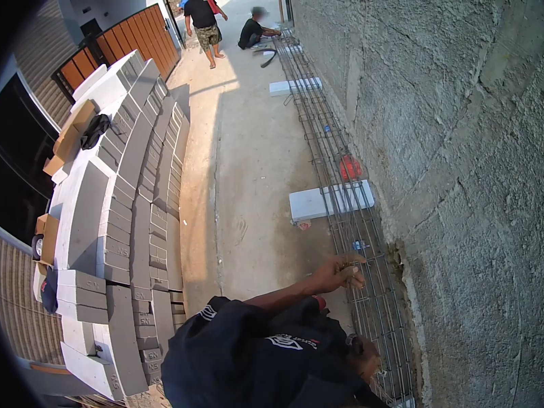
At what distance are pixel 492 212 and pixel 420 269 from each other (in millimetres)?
647

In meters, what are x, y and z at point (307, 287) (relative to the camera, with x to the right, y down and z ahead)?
(0.068, 0.168, 0.396)

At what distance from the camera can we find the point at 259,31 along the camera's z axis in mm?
2461

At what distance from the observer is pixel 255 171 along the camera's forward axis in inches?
70.68

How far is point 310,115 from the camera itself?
6.092 feet

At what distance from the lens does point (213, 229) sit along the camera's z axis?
163.1 centimetres

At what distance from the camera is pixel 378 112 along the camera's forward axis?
1041 millimetres

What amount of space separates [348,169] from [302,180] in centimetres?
37.4

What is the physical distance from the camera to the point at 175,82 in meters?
2.853

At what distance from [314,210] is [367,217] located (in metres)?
0.382

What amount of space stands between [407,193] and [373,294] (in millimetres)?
643

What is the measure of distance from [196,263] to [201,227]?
0.296 meters

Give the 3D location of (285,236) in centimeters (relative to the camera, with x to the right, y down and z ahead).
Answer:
(9.2, 23.5, 150.1)

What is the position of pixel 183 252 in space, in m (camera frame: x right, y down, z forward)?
(-0.737, 0.391, 1.596)

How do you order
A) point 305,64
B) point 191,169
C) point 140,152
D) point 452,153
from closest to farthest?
point 452,153 → point 140,152 → point 191,169 → point 305,64

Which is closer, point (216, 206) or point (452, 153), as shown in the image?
point (452, 153)

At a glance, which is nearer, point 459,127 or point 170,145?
point 459,127

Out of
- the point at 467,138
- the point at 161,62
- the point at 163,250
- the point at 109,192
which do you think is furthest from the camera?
the point at 161,62

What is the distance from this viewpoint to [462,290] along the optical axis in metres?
0.522

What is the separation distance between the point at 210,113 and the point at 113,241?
6.119 ft

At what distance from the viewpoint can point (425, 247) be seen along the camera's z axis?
833mm

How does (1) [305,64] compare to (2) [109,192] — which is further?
(1) [305,64]

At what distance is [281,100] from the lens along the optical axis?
2.080 metres
